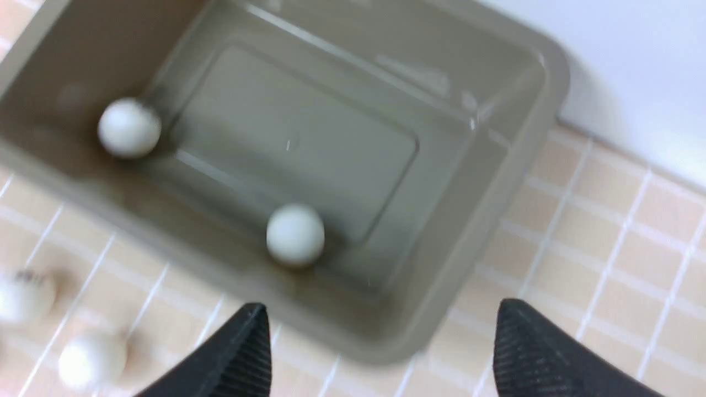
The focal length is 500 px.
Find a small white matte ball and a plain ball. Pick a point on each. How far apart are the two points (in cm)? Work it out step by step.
Small white matte ball: pixel (94, 354), depth ≈ 32.2 cm
Plain ball: pixel (295, 225), depth ≈ 33.2 cm
Gap across the image ≈ 15.1 cm
Depth gap = 33.2 - 32.2 = 1.0 cm
Total distance = √(gap across the image² + depth gap²) = √(15.1² + 1.0²) = 15.1 cm
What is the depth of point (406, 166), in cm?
37.1
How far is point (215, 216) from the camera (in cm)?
36.4
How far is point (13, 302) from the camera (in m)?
0.33
